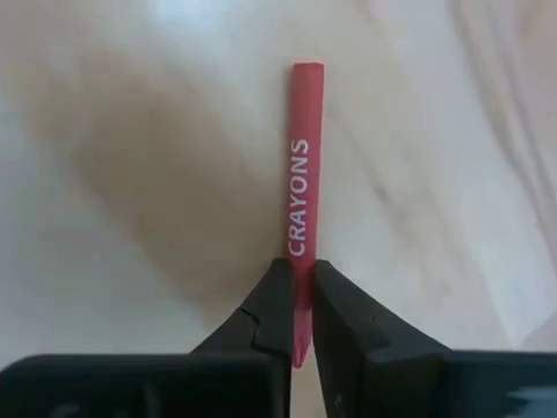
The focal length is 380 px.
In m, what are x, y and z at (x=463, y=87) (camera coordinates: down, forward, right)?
(-0.034, 0.108, 0.052)

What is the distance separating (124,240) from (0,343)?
1.49 inches

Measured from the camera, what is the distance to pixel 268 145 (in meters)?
0.09

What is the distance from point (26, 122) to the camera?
0.07m

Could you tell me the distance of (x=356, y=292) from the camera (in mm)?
84

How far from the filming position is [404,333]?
6.5cm

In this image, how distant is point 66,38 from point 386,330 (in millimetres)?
84

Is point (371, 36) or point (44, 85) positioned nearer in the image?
point (44, 85)

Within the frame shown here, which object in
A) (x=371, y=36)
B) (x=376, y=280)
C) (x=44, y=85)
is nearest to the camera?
(x=44, y=85)

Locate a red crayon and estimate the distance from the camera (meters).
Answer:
(302, 161), 0.094 meters

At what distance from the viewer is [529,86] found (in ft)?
0.38

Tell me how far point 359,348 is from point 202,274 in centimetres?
4.9

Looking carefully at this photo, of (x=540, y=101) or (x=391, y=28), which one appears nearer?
(x=391, y=28)

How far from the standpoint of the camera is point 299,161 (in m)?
0.09

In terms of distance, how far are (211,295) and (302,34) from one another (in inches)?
2.73

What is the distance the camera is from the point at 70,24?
0.241ft

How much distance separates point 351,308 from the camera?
0.248ft

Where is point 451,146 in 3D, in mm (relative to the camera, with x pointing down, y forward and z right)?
(-18, 113, 51)
